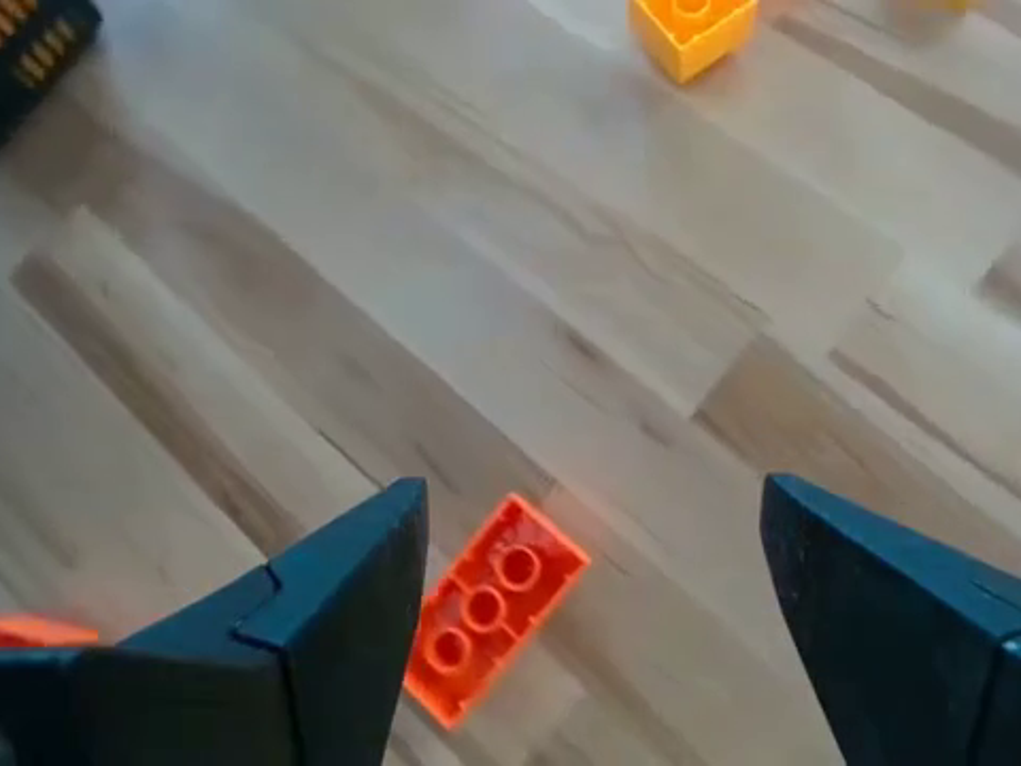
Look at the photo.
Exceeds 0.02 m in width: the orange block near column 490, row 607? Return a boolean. true
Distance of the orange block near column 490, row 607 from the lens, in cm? about 20.8 cm
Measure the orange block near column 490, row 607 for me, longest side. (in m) about 0.065 m
